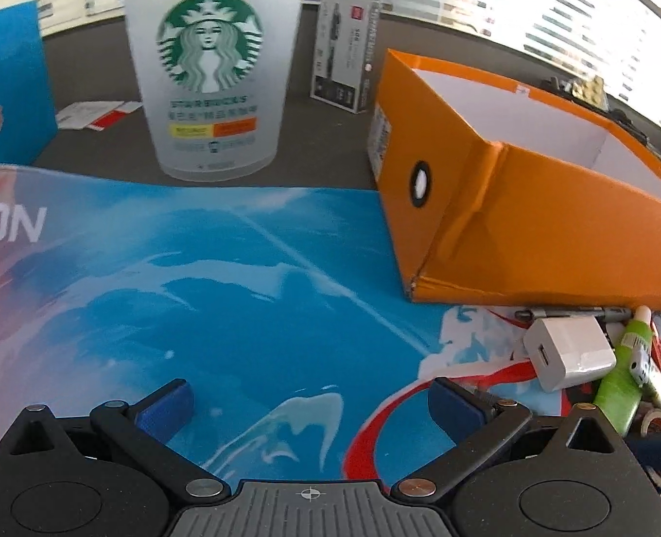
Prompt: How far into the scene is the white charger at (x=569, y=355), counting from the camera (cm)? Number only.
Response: 16.0

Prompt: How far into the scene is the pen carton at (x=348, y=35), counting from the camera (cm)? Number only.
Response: 35.5

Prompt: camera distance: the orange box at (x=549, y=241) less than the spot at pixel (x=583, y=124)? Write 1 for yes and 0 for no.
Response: 1

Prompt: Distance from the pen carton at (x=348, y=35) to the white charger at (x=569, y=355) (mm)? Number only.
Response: 383

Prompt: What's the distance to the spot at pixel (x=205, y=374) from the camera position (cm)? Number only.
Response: 15.6

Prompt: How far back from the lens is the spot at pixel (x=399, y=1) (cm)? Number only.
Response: 37.1

